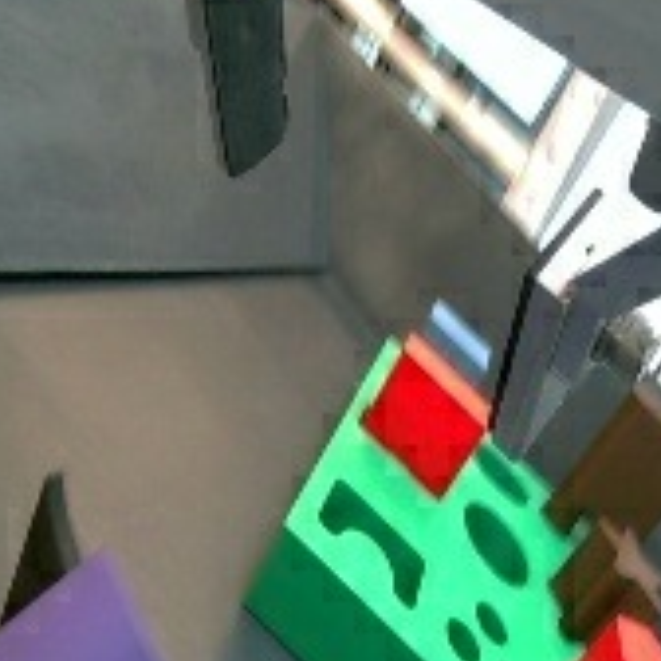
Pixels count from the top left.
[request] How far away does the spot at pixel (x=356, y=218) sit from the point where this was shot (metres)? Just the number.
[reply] 0.637
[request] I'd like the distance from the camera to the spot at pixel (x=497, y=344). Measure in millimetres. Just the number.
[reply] 563
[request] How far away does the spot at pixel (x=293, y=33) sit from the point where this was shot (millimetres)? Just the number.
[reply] 624
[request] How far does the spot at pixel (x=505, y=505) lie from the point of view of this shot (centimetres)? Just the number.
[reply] 43.5
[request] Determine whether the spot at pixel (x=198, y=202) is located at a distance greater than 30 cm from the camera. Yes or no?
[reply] Yes
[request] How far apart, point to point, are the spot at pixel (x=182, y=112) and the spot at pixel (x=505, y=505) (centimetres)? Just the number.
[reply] 33.7
